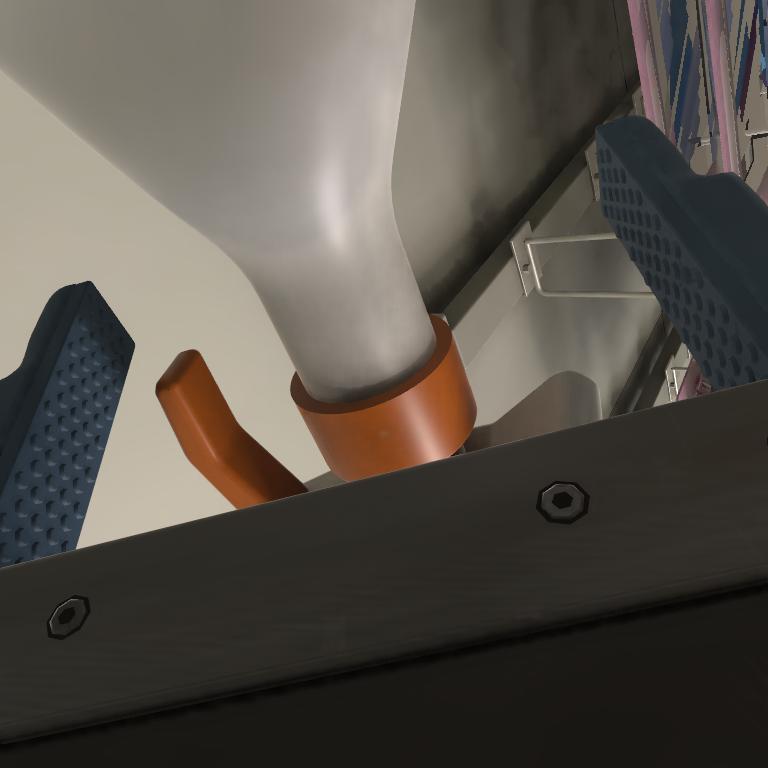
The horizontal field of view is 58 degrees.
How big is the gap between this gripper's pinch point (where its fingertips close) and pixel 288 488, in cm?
5.7

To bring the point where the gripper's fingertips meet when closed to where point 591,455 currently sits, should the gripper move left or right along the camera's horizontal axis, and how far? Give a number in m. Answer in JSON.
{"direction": "right", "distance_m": 0.029}

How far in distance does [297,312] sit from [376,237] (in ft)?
0.058

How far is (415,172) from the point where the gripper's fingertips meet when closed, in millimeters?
276

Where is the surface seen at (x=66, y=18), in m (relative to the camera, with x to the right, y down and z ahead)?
(-0.039, -0.045, 0.085)

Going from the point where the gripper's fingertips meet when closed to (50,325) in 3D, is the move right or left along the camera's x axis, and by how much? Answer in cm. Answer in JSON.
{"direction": "left", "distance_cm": 5.9}

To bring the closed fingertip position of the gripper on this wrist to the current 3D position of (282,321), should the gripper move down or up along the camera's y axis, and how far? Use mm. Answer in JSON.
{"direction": "down", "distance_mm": 20}

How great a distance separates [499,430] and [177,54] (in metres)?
0.092

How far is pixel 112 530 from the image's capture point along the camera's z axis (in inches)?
14.07

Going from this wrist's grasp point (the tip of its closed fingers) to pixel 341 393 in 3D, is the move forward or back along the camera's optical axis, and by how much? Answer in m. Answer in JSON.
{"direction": "back", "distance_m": 0.030}

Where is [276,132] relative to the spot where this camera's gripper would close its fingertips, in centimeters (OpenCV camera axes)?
(-0.5, -0.2, -6.1)

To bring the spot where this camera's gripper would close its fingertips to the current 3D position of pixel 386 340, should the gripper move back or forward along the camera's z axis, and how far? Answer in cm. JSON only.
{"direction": "back", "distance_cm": 3.4}

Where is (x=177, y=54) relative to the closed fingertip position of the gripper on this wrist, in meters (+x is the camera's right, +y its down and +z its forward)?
(-0.017, -0.010, -0.066)

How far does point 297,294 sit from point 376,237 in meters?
0.016

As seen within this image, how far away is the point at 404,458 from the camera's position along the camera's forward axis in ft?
0.411

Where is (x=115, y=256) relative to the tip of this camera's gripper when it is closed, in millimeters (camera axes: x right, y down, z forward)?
(-127, -34, 198)

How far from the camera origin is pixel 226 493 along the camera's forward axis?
0.503ft

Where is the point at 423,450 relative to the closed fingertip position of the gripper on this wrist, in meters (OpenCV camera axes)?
(0.016, 0.043, -0.026)

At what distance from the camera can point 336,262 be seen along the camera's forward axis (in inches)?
4.24

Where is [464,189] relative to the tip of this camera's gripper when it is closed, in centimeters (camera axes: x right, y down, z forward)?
(6.2, -9.7, 30.1)
